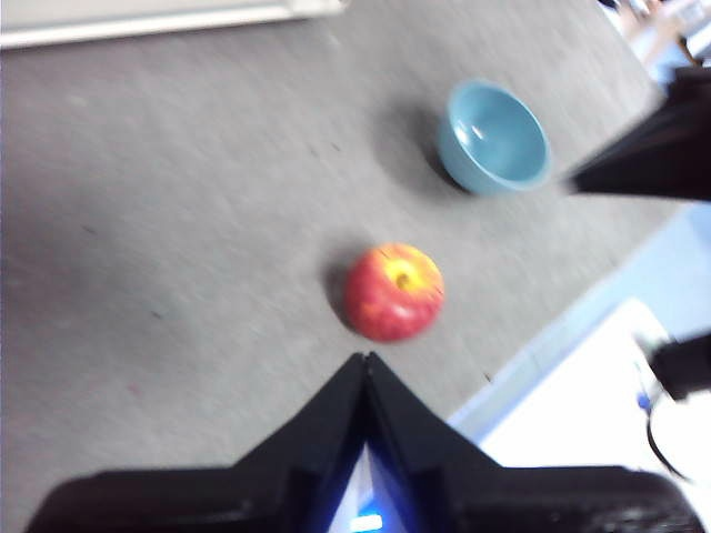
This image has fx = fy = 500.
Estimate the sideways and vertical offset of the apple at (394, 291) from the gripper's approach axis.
Right by 2.4cm, down by 7.9cm.

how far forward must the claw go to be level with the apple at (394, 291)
Around 23.7cm.

